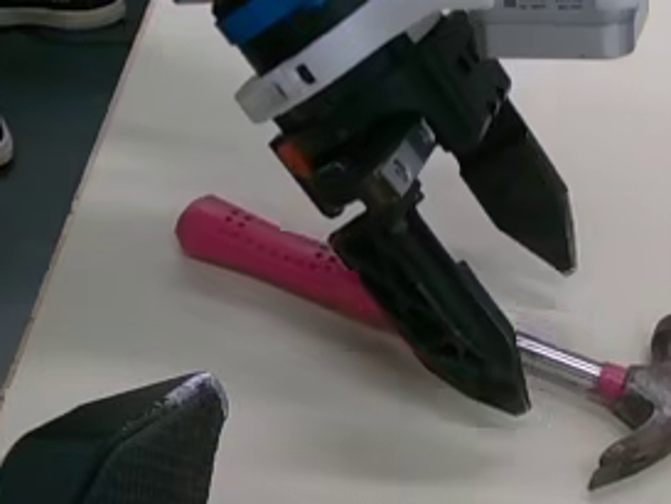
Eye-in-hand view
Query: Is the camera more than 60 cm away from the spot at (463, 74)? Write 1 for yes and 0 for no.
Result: 0
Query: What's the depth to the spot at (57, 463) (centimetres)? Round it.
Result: 7 cm
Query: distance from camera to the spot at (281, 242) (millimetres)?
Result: 317 mm
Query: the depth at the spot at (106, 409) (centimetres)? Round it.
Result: 9 cm
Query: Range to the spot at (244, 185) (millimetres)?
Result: 359 mm
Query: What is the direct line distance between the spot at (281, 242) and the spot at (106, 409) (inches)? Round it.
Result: 9 in
